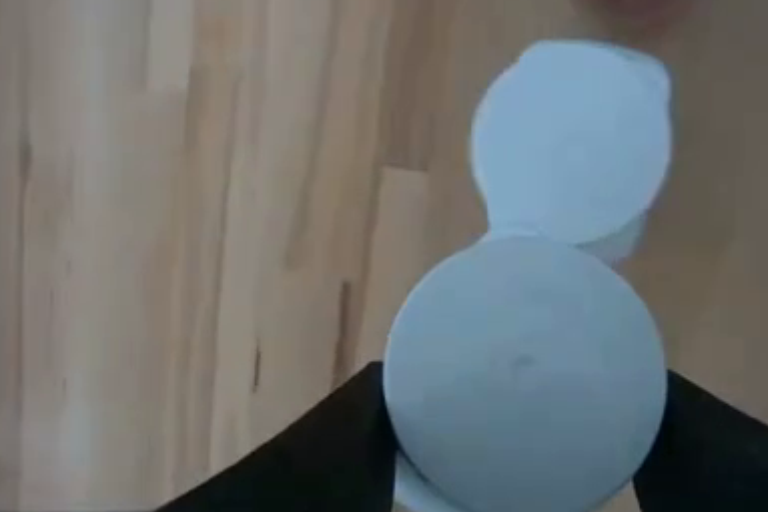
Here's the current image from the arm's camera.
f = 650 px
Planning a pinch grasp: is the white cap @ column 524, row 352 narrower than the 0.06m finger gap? yes
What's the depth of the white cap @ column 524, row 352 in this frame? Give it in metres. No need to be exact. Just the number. 0.09
